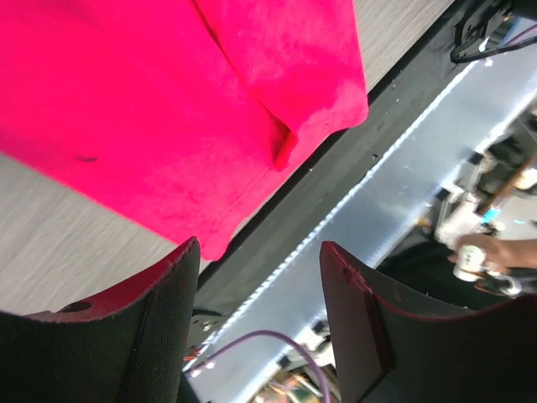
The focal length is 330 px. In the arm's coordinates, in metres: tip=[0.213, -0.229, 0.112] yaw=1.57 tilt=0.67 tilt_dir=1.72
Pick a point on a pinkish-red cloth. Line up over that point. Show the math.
Pinkish-red cloth: pixel (172, 109)
Going straight down, the gripper lands at: (165, 144)
Gap right in the image ≈ 0.009 m
Gap up in the image ≈ 0.021 m
Image right, in the arm's axes = (cos(yaw), sin(yaw)) = (cos(1.57), sin(1.57)) = (0.001, 1.000)
Image up, in the arm's axes = (-sin(yaw), cos(yaw)) = (-1.000, 0.001)
Move = gap right * image right + gap up * image up = 0.009 * (0.001, 1.000) + 0.021 * (-1.000, 0.001) = (-0.021, 0.009) m
Target = tip + move = (0.213, -0.229) + (-0.021, 0.009) = (0.192, -0.220) m
Distance to move = sqrt((-0.021)^2 + 0.009^2) = 0.023 m
Lined up already (within 0.02 m)? 0.023 >= 0.02, so no
